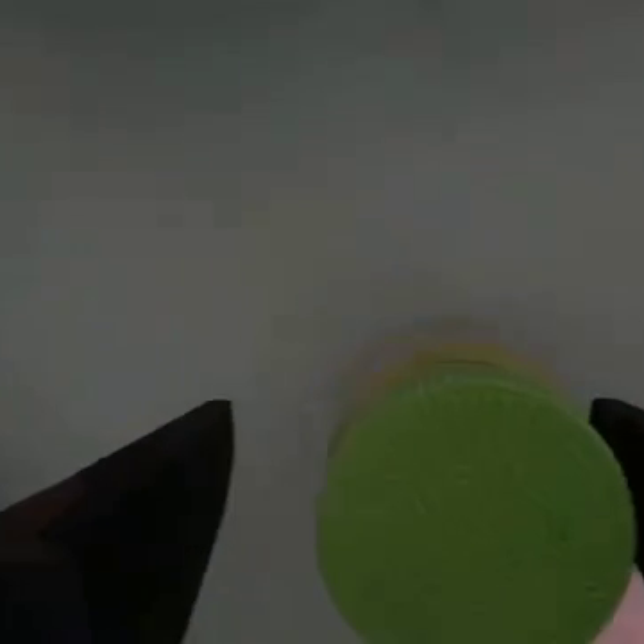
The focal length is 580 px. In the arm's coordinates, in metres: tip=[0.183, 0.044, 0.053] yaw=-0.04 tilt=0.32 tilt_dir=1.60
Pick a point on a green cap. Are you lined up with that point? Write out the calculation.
Green cap: at (478, 510)
Spot straight below the gripper: (414, 428)
Offset right in the image ≈ 0.006 m
Offset up in the image ≈ -0.005 m
Image right, in the arm's axes = (cos(yaw), sin(yaw)) = (cos(-0.04), sin(-0.04)) = (0.999, -0.040)
Image up, in the arm's axes = (-sin(yaw), cos(yaw)) = (0.040, 0.999)
Move = offset right * image right + offset up * image up = 0.006 * (0.999, -0.040) + (-0.005) * (0.040, 0.999) = (0.006, -0.005) m
Target = tip + move = (0.183, 0.044) + (0.006, -0.005) = (0.189, 0.039) m
Length of the move = sqrt(0.006^2 + (-0.005)^2) = 0.008 m
Lined up (within 0.02 m)? 0.008 < 0.02, so yes
